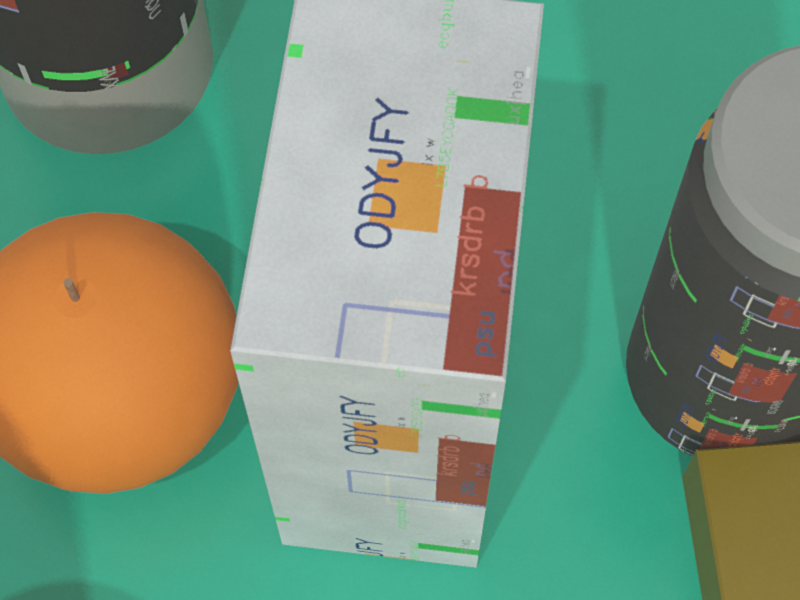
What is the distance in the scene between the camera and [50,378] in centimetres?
42.3

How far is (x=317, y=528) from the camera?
1.496 feet

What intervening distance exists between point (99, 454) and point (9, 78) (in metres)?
0.146

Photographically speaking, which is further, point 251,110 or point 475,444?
point 251,110

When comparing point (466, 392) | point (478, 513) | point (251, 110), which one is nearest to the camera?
point (466, 392)

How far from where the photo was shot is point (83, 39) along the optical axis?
47.4 cm

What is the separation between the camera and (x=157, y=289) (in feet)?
1.424

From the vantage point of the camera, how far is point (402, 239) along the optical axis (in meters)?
0.347

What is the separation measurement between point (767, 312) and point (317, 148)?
0.393 ft

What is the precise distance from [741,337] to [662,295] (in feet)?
0.113

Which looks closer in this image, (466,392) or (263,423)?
(466,392)

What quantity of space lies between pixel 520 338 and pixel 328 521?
9.9 cm

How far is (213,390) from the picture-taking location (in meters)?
0.444

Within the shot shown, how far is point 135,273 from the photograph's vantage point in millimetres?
434

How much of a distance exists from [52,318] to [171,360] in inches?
1.36

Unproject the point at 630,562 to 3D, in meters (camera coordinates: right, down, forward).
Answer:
(0.071, 0.081, 0.475)

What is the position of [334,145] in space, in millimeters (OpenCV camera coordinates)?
(-15, -36, 357)

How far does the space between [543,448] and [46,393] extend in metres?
0.159

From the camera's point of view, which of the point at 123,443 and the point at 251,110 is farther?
the point at 251,110

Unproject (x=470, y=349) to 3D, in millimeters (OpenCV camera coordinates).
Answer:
(15, 11, 336)

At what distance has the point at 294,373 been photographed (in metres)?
0.344

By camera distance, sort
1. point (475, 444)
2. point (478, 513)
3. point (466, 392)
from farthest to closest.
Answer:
point (478, 513) > point (475, 444) > point (466, 392)

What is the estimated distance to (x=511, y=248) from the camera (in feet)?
1.135
